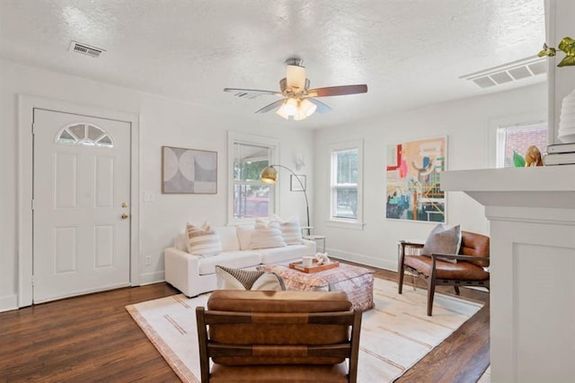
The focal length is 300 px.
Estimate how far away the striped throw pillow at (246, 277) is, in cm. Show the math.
Opposite edges: (216, 277), (283, 280)
Real size ≈ 36.0 cm
Apparent size = √((283 − 216)² + (280 − 277)²) = 67 px
Distance = focal length × real size ÷ apparent size = 300 × 36.0 ÷ 67 = 161.2 cm
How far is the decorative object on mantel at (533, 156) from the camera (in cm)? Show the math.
Opposite edges: (533, 145), (533, 166)
Real size ≈ 7.3 cm
Apparent size = 166 − 145 = 21 px
Distance = focal length × real size ÷ apparent size = 300 × 7.3 ÷ 21 = 104.3 cm
